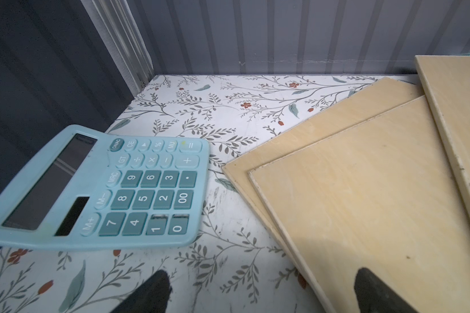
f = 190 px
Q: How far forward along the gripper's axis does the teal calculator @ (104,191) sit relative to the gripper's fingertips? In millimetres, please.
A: 86 mm
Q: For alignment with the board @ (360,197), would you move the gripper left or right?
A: right
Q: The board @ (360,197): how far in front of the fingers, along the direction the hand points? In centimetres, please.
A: 6.3 cm
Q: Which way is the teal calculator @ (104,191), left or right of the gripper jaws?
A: left
